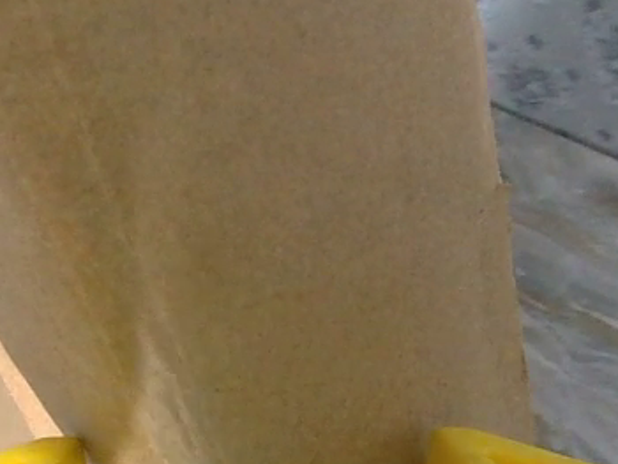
does point (341, 74) sit closer to the lens than point (96, 52) does
no
does point (456, 7) sit closer to the lens than point (541, 41) does
yes
does point (129, 373) sit closer to the lens than point (486, 311) does
yes
Where along the depth axis is point (295, 270), counting from the camera?
0.083 m
